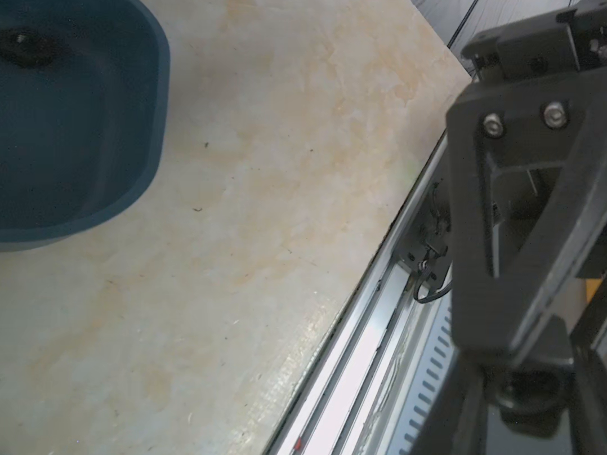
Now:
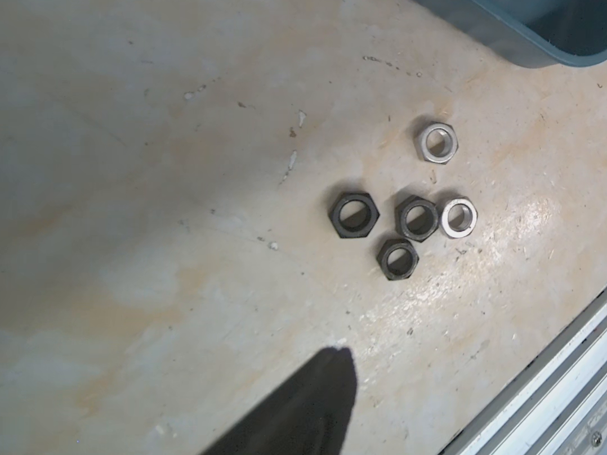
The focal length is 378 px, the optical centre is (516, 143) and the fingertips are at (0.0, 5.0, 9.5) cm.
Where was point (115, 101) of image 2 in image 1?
out of view
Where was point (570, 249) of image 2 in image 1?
[221, 395]
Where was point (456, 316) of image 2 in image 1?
out of view
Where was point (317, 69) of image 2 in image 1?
out of view
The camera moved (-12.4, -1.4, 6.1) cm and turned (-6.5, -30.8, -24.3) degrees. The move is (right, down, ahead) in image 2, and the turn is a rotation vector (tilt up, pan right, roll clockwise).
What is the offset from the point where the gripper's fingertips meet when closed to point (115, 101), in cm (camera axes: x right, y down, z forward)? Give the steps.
In image 1: out of view, so can't triangulate
Depth by eye ≈ 16.8 cm
Right of the camera = (x - centre x) × depth / focal length = (115 - 516) × 16.8 / 378 = -17.8 cm
Down from the camera = (y - centre y) × depth / focal length = (101 - 143) × 16.8 / 378 = -1.9 cm
From the fingertips = (right, down, depth) - fingertips = (-17.8, -1.9, 16.8) - (0.0, 5.0, 9.5) = (-17.8, -6.9, 7.3) cm
Would closing now pinch that exact spot? no
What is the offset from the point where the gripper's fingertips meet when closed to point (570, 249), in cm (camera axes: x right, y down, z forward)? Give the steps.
In image 1: (221, 395)
Lens distortion: small
Corrected for the turn = (221, 395) rotated by (6.5, 30.8, 24.3) degrees = (425, 221)
Parallax in x = 425 - 570 = -145 px
Pixels from centre = 425 - 516 = -91 px
Depth = (focal length × move right - pixels from centre × move ahead) / parallax = (378 × (-12.4) - (-91) × 6.1) / (-145) = (-4687.2 - (-555.1)) / (-145) = -4132.1 / (-145) = 28.5 cm
Right of the camera ≈ 4.0 cm
Down from the camera ≈ 7.5 cm
From the fingertips = (right, down, depth) - fingertips = (4.0, 7.5, 28.5) - (0.0, 5.0, 9.5) = (4.0, 2.5, 19.0) cm
Would closing now pinch that exact spot? no
